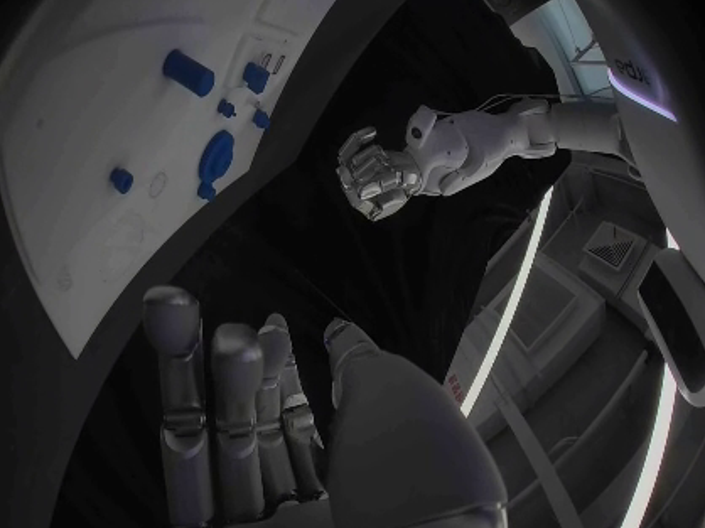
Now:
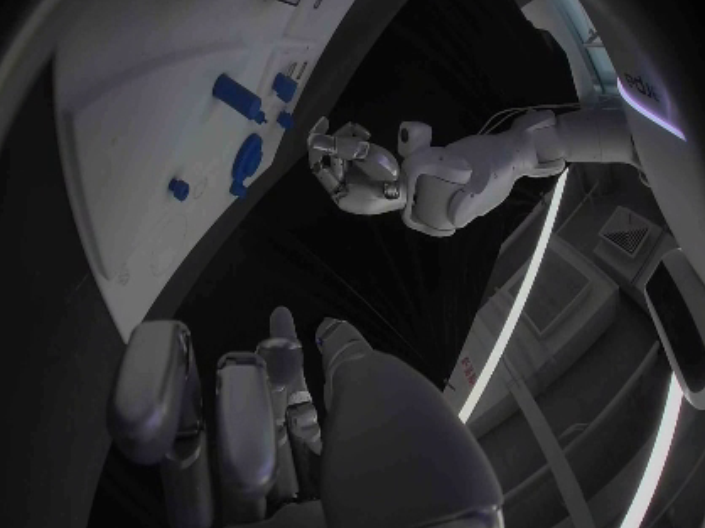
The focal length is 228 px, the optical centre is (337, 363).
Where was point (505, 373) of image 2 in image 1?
[492, 390]
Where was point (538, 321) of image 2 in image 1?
[525, 337]
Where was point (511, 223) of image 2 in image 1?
[498, 239]
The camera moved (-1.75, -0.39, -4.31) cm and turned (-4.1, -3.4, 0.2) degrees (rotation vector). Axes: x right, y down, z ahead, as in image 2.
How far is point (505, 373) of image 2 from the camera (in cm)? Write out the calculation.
Same point in image 1: (492, 390)
Lens distortion: too large to triangulate
Estimated depth ~ 166.9 cm
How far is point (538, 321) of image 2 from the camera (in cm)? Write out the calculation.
Same point in image 1: (525, 337)
Lens distortion: too large to triangulate
Estimated depth ~ 168.0 cm
